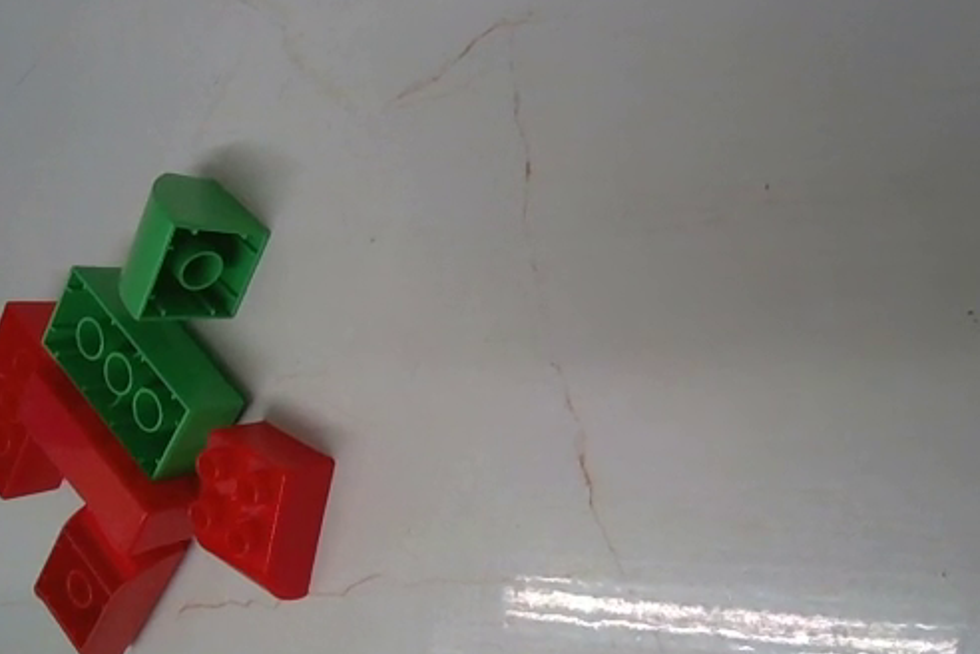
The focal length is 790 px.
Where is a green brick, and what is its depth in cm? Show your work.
Position in the image: (152, 379)
Endpoints: (69, 279), (203, 445)
Size in pixels = sqrt((203 - 69)^2 + (445 - 279)^2) = 213 px
Physical size: about 6.6 cm
Distance = focal length * physical size / size in pixels = 790 * 6.6 / 213 = 24.5 cm
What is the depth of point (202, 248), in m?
0.217
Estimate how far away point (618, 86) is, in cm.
17.6
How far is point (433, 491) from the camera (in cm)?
21.5
